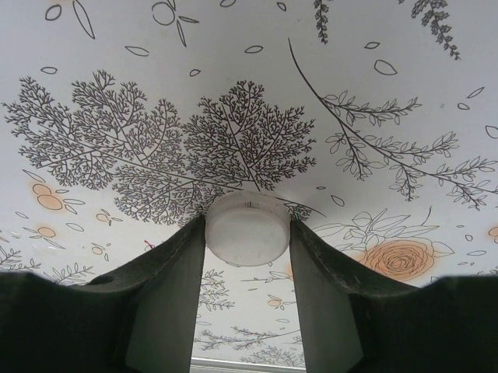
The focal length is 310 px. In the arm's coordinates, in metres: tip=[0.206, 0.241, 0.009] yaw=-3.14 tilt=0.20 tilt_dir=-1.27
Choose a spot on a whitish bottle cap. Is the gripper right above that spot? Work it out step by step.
Whitish bottle cap: at (247, 231)
Going straight down, the gripper lands at: (246, 224)
Gap right in the image ~ 0.001 m
Gap up in the image ~ 0.007 m (as if seen from straight overhead; perspective puts the point's pixel below the landing spot)
Image right, in the arm's axes = (cos(yaw), sin(yaw)) = (cos(-3.14), sin(-3.14)) = (-1.000, -0.002)
Image up, in the arm's axes = (-sin(yaw), cos(yaw)) = (0.002, -1.000)
Move = gap right * image right + gap up * image up = 0.001 * (-1.000, -0.002) + 0.007 * (0.002, -1.000) = (-0.001, -0.007) m
Target = tip + move = (0.206, 0.241) + (-0.001, -0.007) = (0.205, 0.234) m
Distance to move = sqrt((-0.001)**2 + (-0.007)**2) = 0.007 m
Lined up (within 0.02 m)? 0.007 < 0.02, so yes
